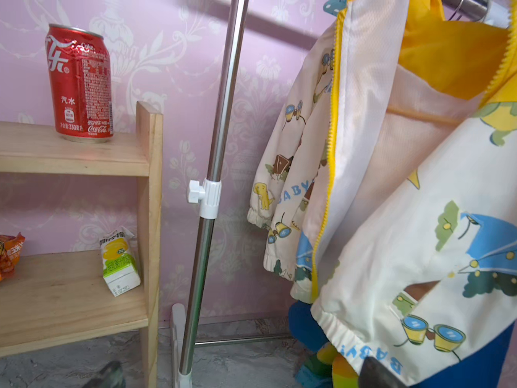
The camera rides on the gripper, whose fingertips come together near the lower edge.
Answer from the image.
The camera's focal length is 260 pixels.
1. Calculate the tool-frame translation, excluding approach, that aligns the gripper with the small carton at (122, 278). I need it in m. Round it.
left 0.19, then down 0.16
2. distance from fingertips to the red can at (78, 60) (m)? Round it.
0.35
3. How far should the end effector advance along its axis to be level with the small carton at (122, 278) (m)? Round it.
0.26
